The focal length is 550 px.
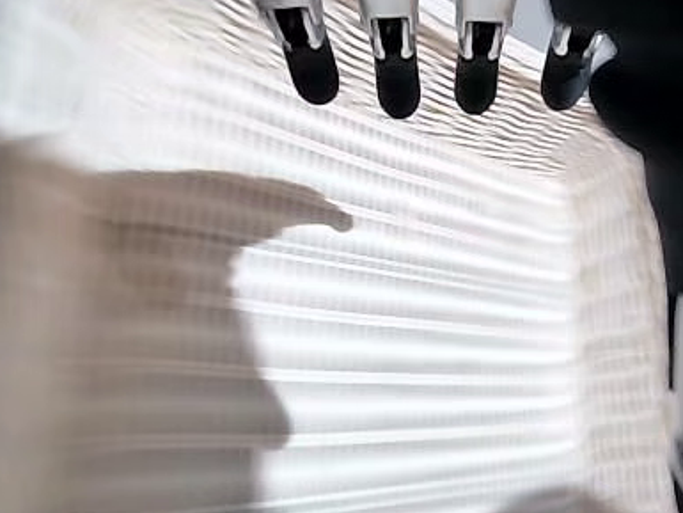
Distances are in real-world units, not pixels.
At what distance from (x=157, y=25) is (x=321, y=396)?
0.190m

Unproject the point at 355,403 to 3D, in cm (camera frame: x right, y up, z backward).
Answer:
(0.8, -7.5, -28.4)

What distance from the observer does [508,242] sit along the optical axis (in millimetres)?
351

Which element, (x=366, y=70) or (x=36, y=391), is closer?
(x=36, y=391)

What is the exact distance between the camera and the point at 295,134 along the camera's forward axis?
295mm

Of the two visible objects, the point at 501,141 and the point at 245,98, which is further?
the point at 501,141

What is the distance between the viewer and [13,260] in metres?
0.199

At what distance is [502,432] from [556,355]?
0.219 ft

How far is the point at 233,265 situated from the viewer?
0.880 ft

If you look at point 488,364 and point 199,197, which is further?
point 488,364

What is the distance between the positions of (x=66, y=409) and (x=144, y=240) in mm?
73

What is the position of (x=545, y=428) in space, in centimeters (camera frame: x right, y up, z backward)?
(12.7, -10.8, -33.4)

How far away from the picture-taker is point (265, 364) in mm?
267

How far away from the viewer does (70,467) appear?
22.1 cm

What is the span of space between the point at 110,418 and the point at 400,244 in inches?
6.42

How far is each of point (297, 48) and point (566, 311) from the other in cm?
29.0

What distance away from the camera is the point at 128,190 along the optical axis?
253 mm

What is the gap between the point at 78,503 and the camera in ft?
0.724

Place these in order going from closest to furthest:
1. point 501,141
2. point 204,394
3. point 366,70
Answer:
point 204,394, point 366,70, point 501,141

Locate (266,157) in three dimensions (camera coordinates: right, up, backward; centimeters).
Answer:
(-3.7, 5.0, -28.6)

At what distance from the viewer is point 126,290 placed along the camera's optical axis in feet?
0.804

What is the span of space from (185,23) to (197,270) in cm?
11.5

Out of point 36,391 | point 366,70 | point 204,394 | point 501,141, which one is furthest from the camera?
point 501,141
